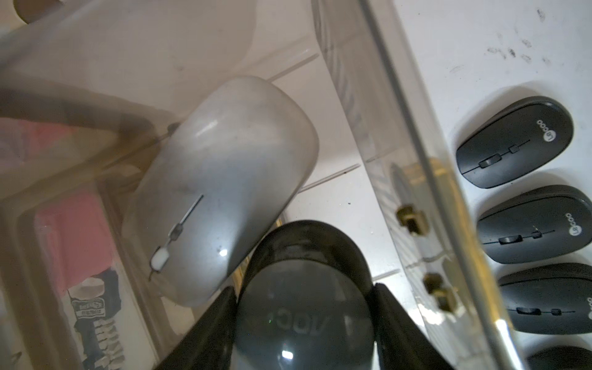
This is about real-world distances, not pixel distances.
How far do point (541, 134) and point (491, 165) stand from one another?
1.69 inches

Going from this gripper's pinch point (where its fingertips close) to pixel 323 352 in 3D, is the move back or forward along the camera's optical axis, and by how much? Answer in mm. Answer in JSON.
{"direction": "back", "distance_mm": 20}

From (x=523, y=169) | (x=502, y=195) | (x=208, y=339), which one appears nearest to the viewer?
(x=208, y=339)

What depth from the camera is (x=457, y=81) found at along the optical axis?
0.221 metres

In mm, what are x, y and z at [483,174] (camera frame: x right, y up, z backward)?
(189, 7, -213)

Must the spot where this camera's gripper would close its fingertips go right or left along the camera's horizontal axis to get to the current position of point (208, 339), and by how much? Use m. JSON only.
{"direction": "left", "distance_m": 0.030}

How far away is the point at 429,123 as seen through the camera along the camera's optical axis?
22.9 centimetres

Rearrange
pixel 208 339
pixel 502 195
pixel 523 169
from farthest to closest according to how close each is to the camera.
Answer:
pixel 502 195 > pixel 523 169 > pixel 208 339

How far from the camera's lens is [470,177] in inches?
8.65

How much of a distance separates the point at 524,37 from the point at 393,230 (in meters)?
0.223

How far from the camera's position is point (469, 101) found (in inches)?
8.68

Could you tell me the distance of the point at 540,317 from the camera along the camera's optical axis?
20.4 centimetres

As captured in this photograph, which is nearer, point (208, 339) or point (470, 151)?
point (208, 339)

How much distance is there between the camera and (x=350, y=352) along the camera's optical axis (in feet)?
0.250

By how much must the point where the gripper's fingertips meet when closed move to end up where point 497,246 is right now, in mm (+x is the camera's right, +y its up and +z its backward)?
(203, -11, -117)

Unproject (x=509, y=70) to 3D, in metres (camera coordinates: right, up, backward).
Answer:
(0.215, 0.106, -0.211)

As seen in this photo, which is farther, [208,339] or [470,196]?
[470,196]

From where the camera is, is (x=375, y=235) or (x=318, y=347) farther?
(x=375, y=235)

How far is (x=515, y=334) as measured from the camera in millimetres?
225

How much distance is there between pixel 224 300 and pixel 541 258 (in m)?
0.293

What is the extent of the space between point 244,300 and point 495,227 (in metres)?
0.256

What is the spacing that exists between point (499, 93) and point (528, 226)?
0.127 metres

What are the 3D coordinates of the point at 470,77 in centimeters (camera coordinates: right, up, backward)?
(18.1, 10.3, -21.9)

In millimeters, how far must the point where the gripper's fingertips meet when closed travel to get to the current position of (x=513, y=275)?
264

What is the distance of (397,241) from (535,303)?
132 millimetres

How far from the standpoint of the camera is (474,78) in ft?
0.715

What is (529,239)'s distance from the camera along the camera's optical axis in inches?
7.85
